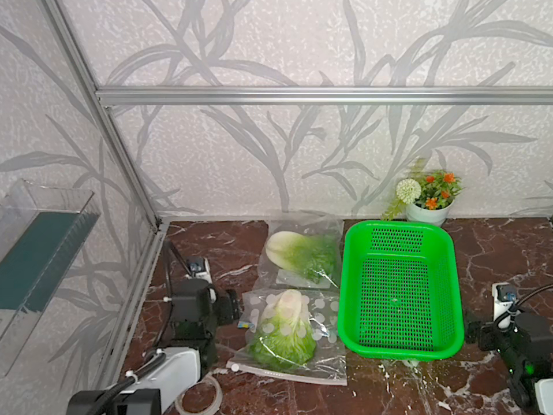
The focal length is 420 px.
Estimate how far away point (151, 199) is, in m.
1.202
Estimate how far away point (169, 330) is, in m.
0.715
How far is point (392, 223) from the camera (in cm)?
109.0
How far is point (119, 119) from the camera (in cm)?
101.8
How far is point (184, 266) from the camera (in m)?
0.789
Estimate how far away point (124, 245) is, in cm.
113.5
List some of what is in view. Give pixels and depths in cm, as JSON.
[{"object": "potted flower plant", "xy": [424, 198], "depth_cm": 110.5}]
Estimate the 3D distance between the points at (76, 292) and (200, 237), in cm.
35.0
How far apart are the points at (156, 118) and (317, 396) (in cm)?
74.8
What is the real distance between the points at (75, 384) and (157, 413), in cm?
58.3
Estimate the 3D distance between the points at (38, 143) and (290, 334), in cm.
61.7
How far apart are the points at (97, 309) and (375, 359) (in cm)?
66.4
